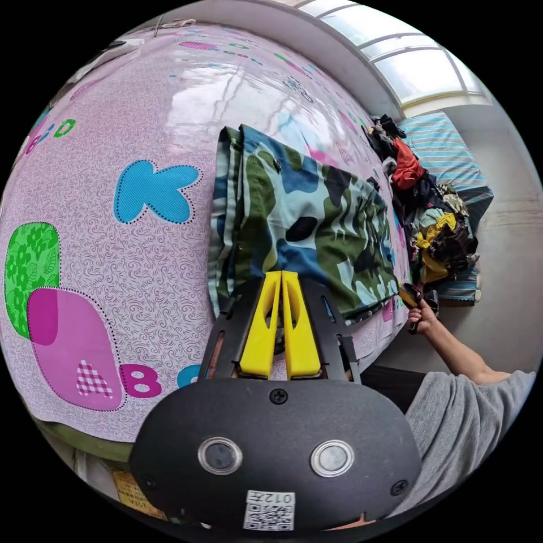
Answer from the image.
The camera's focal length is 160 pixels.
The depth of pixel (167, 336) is 12.8 centimeters.
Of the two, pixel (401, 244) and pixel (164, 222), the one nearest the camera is pixel (164, 222).
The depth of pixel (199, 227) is 15.7 centimeters.
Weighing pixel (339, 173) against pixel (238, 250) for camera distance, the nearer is pixel (238, 250).
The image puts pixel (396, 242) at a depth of 64.6 centimeters.
